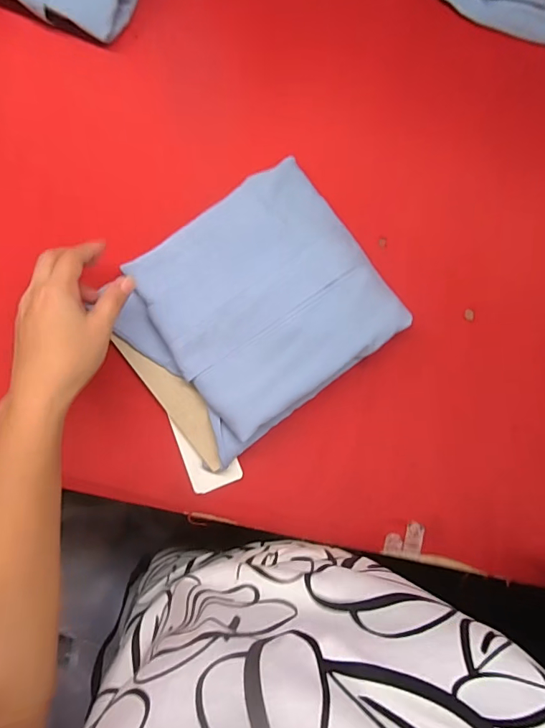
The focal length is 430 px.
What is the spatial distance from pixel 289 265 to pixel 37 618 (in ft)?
1.077

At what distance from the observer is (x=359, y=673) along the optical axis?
21.5cm

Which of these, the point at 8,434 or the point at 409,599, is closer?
the point at 409,599

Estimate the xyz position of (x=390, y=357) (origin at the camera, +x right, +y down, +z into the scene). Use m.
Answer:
(0.125, -0.007, 0.451)

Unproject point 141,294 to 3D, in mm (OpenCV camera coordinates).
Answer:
(-122, -65, 397)

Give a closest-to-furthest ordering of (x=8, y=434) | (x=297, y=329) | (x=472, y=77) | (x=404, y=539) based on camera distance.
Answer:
(x=8, y=434) → (x=297, y=329) → (x=404, y=539) → (x=472, y=77)

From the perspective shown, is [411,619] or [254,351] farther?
[254,351]

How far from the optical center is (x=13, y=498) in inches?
10.86

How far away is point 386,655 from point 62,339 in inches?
11.25

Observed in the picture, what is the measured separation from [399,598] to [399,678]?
54mm

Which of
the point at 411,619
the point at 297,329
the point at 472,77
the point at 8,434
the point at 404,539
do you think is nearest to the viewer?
the point at 411,619

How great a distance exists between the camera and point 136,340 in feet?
1.318

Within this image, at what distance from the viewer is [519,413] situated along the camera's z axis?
46.4 cm

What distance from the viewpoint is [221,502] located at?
1.363 ft

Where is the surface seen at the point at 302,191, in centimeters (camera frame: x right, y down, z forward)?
(3.0, -16.8, 41.5)

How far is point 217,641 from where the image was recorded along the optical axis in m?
0.222

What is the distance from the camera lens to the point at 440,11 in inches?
18.64

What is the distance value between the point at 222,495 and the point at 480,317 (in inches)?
13.00

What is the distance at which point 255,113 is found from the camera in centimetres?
46.8

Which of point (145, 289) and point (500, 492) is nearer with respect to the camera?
point (145, 289)

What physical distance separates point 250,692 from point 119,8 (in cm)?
56.6

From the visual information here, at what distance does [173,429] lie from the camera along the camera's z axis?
0.413 m

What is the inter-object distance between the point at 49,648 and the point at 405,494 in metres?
0.336
